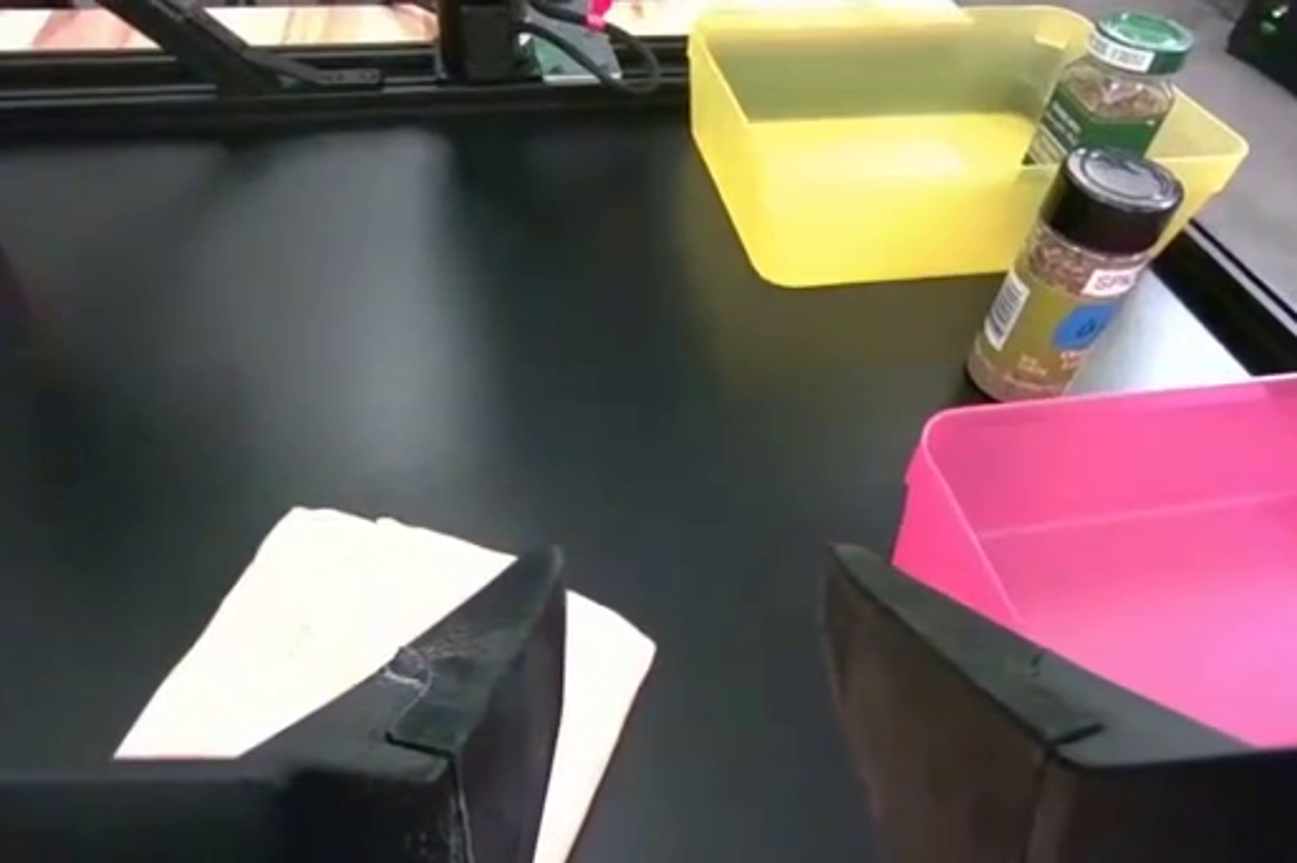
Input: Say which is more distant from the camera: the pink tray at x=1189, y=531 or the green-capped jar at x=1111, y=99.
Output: green-capped jar
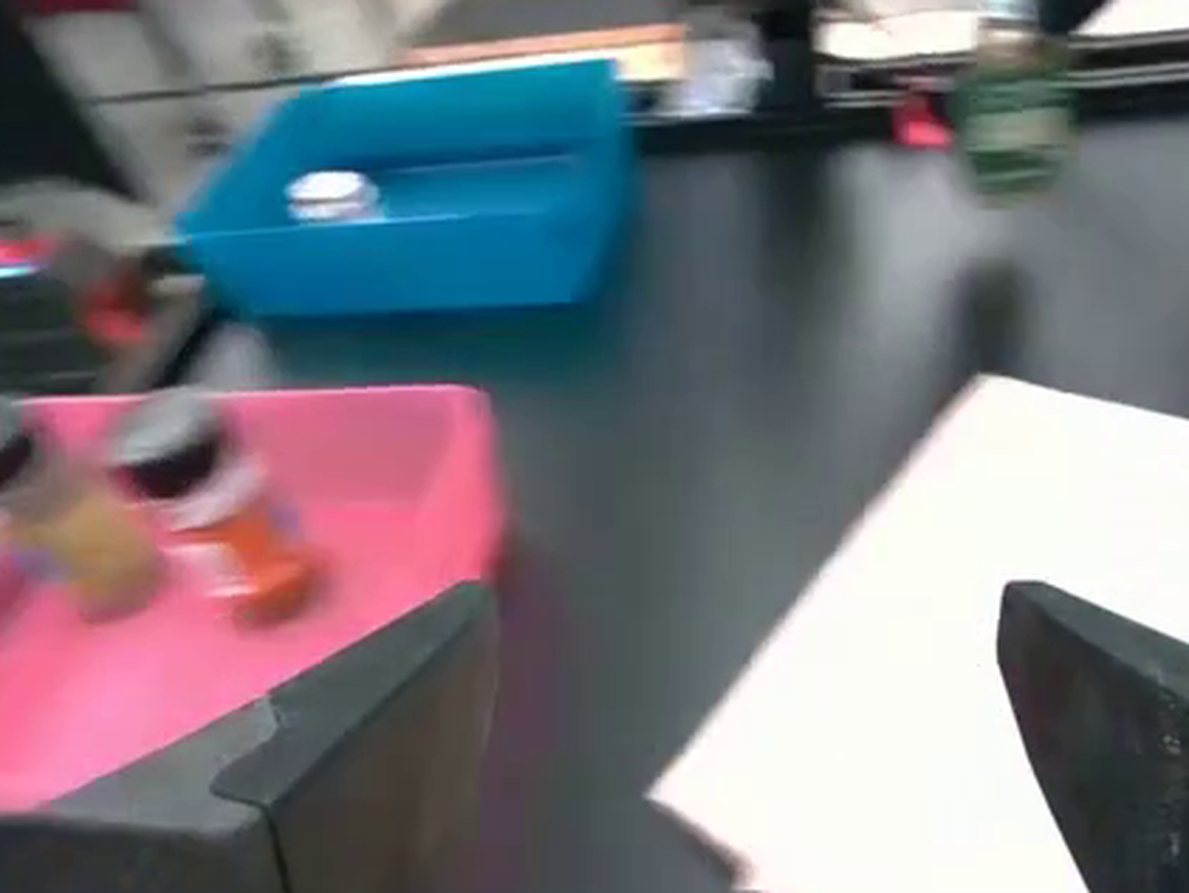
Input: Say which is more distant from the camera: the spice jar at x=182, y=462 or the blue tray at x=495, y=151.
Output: blue tray
